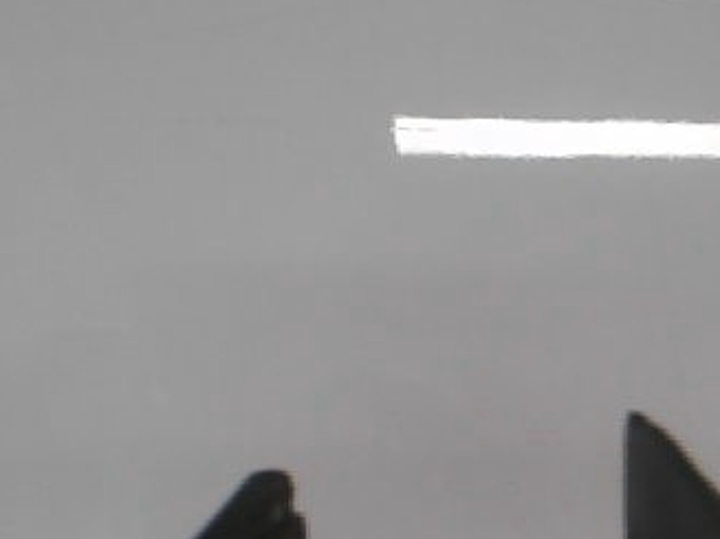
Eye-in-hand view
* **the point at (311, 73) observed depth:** 39 cm.
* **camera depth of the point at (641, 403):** 39 cm.
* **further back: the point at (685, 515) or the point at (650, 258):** The point at (650, 258).
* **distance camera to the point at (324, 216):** 40 cm.
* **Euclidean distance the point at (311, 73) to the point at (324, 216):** 5 cm.
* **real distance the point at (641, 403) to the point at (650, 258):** 5 cm.
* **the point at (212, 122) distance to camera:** 40 cm.
